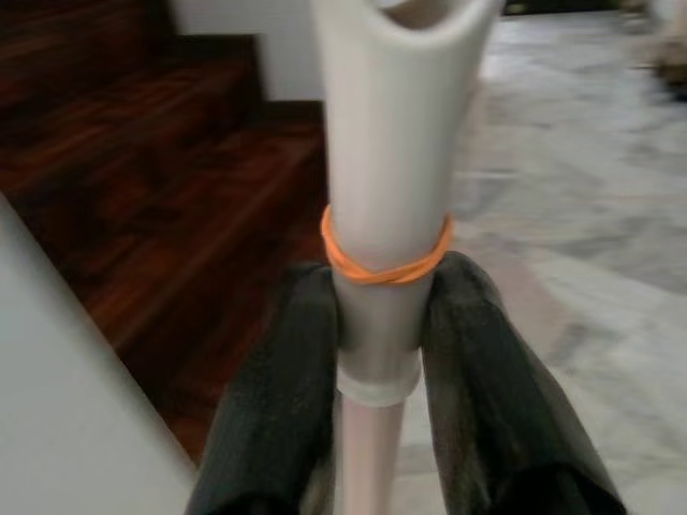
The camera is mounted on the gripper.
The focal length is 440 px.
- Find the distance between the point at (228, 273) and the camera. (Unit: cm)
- 84.8 cm
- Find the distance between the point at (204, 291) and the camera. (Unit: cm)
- 80.3 cm
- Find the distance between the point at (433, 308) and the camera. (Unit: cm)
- 8.6 cm
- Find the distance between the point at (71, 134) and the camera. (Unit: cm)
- 84.3 cm
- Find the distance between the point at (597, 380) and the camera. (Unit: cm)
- 90.1 cm
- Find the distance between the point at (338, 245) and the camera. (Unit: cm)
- 7.5 cm
